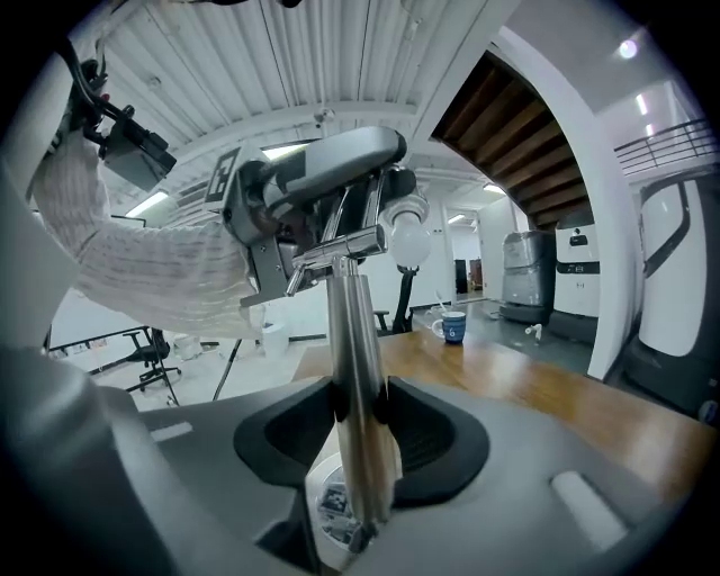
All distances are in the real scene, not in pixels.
**how far between the spot at pixel (x=288, y=322) and the spot at pixel (x=287, y=349)
Round it. Use a full sentence.**
A straight line from the spot at pixel (x=288, y=322) to the spot at pixel (x=287, y=349) would be 0.4 m long.

**how far between the spot at pixel (x=416, y=393) and the spot at pixel (x=503, y=227)
Round it. Use a full sentence.**
A straight line from the spot at pixel (x=416, y=393) to the spot at pixel (x=503, y=227) would be 3.6 m long.

**how far between the spot at pixel (x=269, y=350) and the spot at pixel (x=486, y=280)
Round it. Use a full sentence.**
A straight line from the spot at pixel (x=269, y=350) to the spot at pixel (x=486, y=280) would be 4.1 m long.

**Along the viewing direction, how far away is the spot at pixel (x=419, y=159)? Round it. Use a full sentence.**
From the viewpoint of this photo, the spot at pixel (x=419, y=159) is 2.0 m away.

**Let me know the depth of the spot at pixel (x=486, y=280). Round it. Use a full sentence.**
In camera coordinates, the spot at pixel (x=486, y=280) has a depth of 3.0 m.

**From the camera, how far is the spot at pixel (x=288, y=322)? Round it. Use a full sentence.**
Along the camera's viewing axis, the spot at pixel (x=288, y=322) is 2.6 m out.

